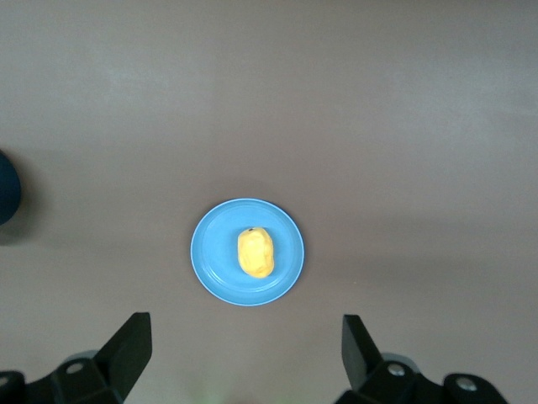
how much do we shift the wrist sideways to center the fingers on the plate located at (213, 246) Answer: Something like 8.8 cm left.
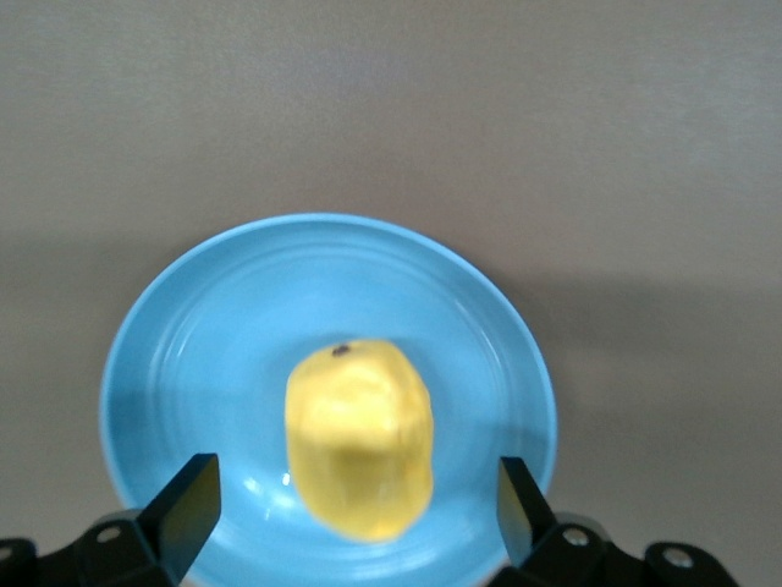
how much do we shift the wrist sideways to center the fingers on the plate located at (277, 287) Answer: Something like 4.0 cm left.
